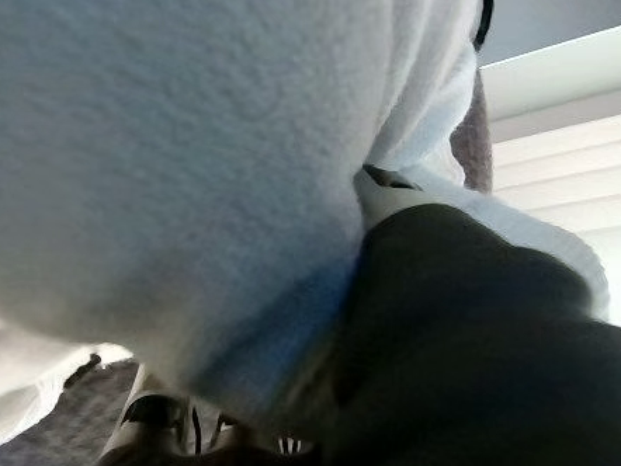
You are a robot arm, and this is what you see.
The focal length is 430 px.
- estimated depth of the cushion at [127, 90] (centimetres): 5.1
- the spot at [231, 345] camera range (centimetres): 7.0
- measured distance the spot at [557, 288] to the cushion at [127, 90] (centimetres): 5.8
- the spot at [218, 101] depth (from camera) (centimetres): 5.6
- the spot at [100, 301] camera distance (centimetres): 6.5
